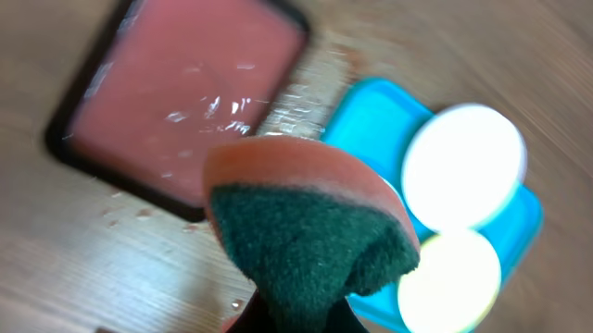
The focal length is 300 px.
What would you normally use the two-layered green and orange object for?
Scrubbing and washing dishes
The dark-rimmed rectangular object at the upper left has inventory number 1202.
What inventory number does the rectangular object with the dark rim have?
Number 1202
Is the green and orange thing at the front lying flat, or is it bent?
It is bent into a curve.
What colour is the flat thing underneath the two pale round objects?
It is bright blue.
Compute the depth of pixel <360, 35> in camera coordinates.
15.3 inches.
